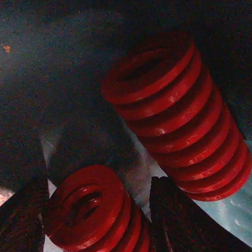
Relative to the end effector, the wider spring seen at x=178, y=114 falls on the right.
